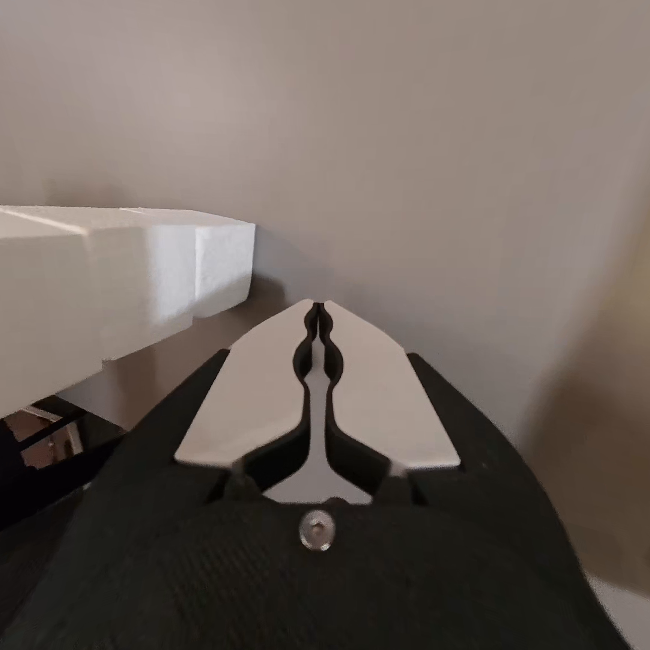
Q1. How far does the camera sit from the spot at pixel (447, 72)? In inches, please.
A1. 5 inches

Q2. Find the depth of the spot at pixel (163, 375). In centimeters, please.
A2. 25 centimeters

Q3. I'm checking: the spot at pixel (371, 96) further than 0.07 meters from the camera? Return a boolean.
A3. True

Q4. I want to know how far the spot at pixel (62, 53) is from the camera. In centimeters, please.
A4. 18 centimeters

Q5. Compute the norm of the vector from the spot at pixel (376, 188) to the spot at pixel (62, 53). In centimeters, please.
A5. 22 centimeters

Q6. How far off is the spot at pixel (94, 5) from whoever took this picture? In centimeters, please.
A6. 17 centimeters

